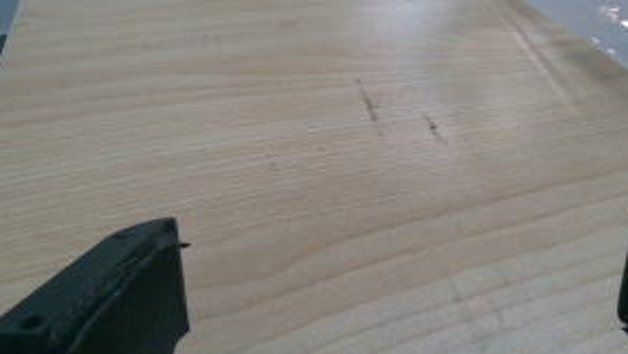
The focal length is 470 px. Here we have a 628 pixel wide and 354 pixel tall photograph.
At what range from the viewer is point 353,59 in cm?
29.0

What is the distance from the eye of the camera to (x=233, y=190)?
21.7cm

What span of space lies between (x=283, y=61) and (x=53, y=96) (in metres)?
0.126

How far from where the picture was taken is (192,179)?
22.3cm

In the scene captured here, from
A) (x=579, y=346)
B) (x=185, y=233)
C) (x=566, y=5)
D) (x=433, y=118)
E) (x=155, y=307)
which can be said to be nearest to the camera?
(x=155, y=307)

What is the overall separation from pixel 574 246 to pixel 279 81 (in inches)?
6.94

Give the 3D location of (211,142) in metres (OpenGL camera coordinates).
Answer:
(-0.050, 0.017, -0.240)

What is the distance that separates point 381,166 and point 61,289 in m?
0.172

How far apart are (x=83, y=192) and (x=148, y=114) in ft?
0.188

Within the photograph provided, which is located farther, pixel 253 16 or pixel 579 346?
pixel 253 16

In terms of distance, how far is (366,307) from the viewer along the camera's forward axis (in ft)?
0.566

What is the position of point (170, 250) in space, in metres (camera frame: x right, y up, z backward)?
(-0.026, -0.014, -0.089)

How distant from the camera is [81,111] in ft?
0.850

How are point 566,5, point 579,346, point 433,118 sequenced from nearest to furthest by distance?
point 579,346
point 433,118
point 566,5

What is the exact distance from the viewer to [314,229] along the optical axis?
7.86 inches

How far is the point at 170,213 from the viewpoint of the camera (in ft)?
0.683

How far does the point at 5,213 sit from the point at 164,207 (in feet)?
0.216

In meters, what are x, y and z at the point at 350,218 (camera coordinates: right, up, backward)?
(0.016, -0.018, -0.203)

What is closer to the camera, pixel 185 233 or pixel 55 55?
pixel 185 233

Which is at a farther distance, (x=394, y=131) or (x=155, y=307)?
(x=394, y=131)

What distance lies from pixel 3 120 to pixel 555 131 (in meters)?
0.284

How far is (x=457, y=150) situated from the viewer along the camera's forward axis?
231mm

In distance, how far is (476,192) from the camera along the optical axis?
8.33 inches
